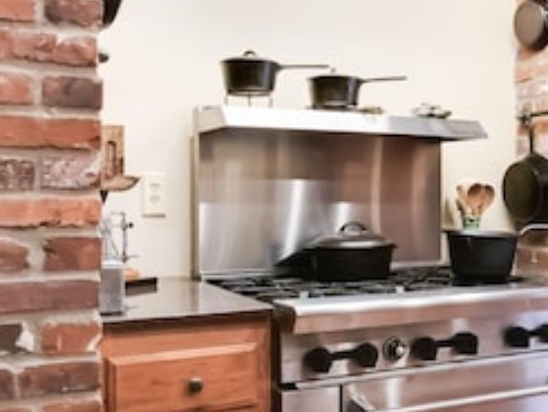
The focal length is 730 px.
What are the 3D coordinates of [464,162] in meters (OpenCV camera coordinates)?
(0.75, -0.17, 2.83)

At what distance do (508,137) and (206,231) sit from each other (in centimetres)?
132

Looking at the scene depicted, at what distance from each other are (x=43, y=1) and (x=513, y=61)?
2071 mm

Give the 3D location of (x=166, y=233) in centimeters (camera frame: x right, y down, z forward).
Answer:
(-34, 9, 243)

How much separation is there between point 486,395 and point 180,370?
33.8 inches

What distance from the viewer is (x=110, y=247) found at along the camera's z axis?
1.81 m

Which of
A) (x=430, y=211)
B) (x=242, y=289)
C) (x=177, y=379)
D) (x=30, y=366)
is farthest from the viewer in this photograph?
(x=430, y=211)

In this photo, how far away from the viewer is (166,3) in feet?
8.00

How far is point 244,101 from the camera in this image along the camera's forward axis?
249 centimetres

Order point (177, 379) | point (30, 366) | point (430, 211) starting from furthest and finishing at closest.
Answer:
point (430, 211)
point (177, 379)
point (30, 366)

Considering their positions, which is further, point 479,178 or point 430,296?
point 479,178

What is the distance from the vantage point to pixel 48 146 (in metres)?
1.40

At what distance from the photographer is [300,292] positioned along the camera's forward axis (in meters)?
1.97

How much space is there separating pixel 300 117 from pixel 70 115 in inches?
38.5

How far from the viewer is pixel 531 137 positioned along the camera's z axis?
282 centimetres

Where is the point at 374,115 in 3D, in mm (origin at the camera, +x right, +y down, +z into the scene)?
(331, -293, 2363)

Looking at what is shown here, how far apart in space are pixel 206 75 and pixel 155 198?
1.46 feet

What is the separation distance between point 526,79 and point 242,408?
1859 millimetres

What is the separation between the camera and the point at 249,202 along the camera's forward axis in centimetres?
246

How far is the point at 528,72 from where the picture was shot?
2.85m

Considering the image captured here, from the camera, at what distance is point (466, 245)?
2.24 meters

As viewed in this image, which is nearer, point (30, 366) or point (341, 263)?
point (30, 366)

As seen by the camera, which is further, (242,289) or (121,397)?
(242,289)
